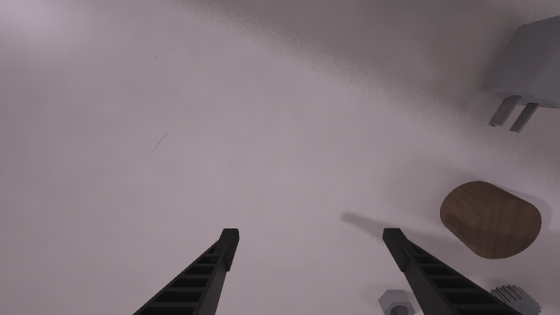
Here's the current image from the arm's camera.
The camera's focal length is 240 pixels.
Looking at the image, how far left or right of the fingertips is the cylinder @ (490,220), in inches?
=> 4.9 in right
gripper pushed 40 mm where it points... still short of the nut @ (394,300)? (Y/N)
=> Y
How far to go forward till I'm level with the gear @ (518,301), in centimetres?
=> about 5.0 cm
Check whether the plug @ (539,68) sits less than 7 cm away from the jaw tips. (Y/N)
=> N
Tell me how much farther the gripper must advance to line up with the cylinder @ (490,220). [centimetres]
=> about 3.2 cm
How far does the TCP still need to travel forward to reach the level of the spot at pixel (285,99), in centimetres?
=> about 6.9 cm
